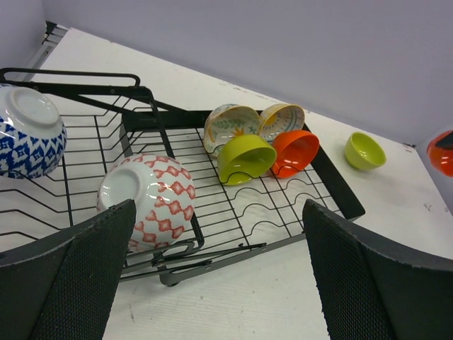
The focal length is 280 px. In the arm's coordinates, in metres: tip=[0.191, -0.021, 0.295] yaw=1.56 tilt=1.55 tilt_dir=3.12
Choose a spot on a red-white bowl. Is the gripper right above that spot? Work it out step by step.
Red-white bowl: at (152, 199)
Going straight down, the gripper lands at: (140, 325)
Error right in the image ≈ -0.028 m (as if seen from straight overhead; perspective puts the point's pixel right of the landing spot)
Error up in the image ≈ 0.076 m
Image right, in the arm's axes = (cos(yaw), sin(yaw)) = (cos(1.56), sin(1.56)) = (0.011, 1.000)
Image up, in the arm's axes = (-sin(yaw), cos(yaw)) = (-1.000, 0.011)
Move = error right * image right + error up * image up = -0.028 * (0.011, 1.000) + 0.076 * (-1.000, 0.011) = (-0.076, -0.027) m
New position = tip + move = (0.191, -0.021) + (-0.076, -0.027) = (0.115, -0.048) m
Length of the move = sqrt((-0.076)^2 + (-0.027)^2) = 0.081 m
Lined up (within 0.02 m)? 0.081 >= 0.02, so no
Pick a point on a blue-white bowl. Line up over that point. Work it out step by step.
Blue-white bowl: at (25, 135)
Going straight down, the gripper lands at: (140, 325)
Error right in the image ≈ -0.161 m
Error up in the image ≈ 0.126 m
Image right, in the arm's axes = (cos(yaw), sin(yaw)) = (cos(1.56), sin(1.56)) = (0.011, 1.000)
Image up, in the arm's axes = (-sin(yaw), cos(yaw)) = (-1.000, 0.011)
Move = error right * image right + error up * image up = -0.161 * (0.011, 1.000) + 0.126 * (-1.000, 0.011) = (-0.128, -0.160) m
New position = tip + move = (0.191, -0.021) + (-0.128, -0.160) = (0.063, -0.181) m
Length of the move = sqrt((-0.128)^2 + (-0.160)^2) = 0.205 m
Lined up already (within 0.02 m)? 0.205 >= 0.02, so no
